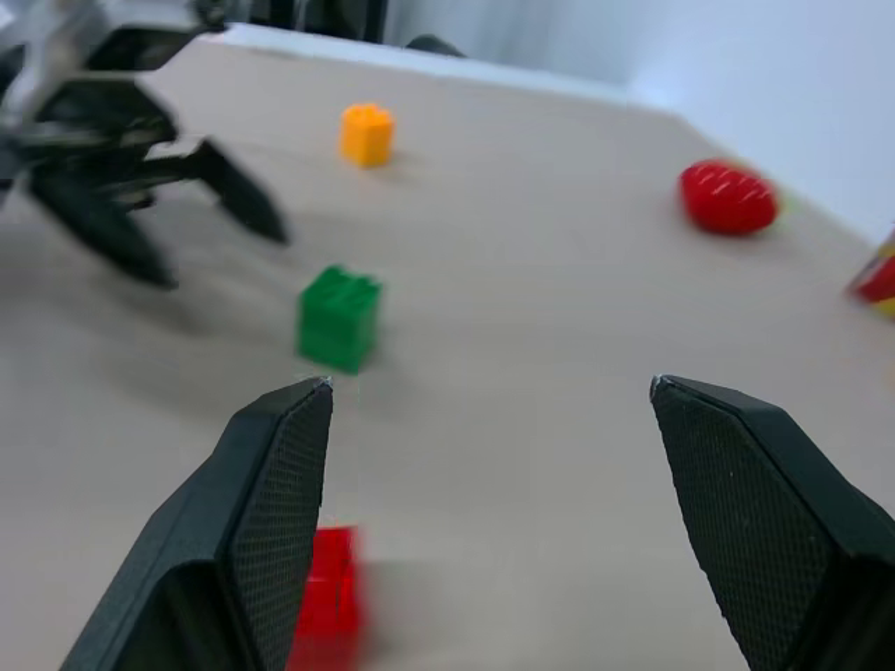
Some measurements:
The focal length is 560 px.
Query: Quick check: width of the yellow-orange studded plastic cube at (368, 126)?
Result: It measures about 0.038 meters.
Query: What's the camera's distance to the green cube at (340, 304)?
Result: The camera is 0.246 meters from the green cube at (340, 304).
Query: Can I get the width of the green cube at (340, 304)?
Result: I'd say 0.037 meters.
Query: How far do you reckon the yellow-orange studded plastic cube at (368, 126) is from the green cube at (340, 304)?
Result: Somewhere around 0.229 meters.
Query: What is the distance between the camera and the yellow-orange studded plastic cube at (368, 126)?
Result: 0.422 meters, roughly.
